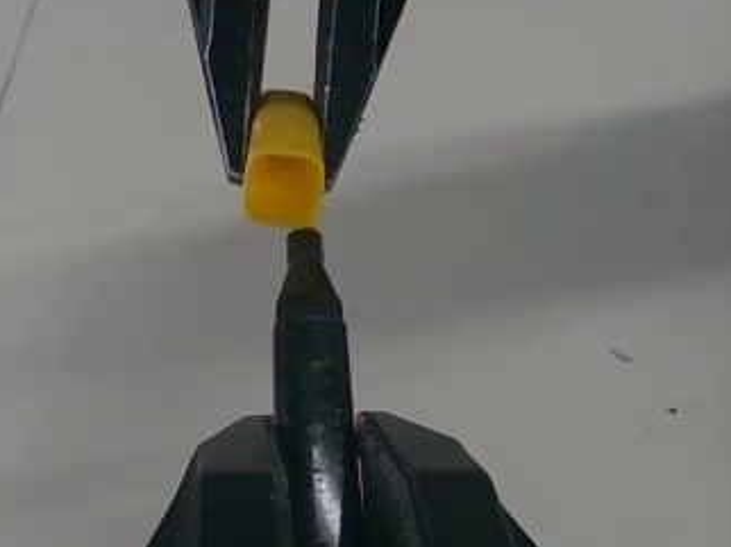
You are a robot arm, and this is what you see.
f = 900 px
A grasp on the small yellow cap @ 282,169 requires a jaw opening of about 0.4 inches.
